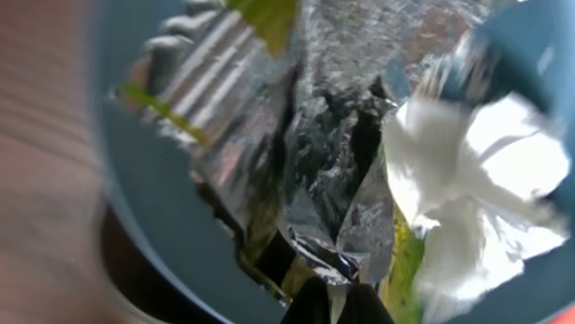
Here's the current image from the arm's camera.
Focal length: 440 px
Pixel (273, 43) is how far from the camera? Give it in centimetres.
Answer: Roughly 13.3 cm.
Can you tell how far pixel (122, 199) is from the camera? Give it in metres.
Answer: Roughly 0.135 m.
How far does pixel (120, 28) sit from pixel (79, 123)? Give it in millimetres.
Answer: Roughly 69 mm.
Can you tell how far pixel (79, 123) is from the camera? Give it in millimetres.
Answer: Roughly 178 mm.
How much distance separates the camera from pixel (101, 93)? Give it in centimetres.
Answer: Roughly 12.5 cm.
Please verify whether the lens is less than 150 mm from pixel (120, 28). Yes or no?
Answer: Yes.
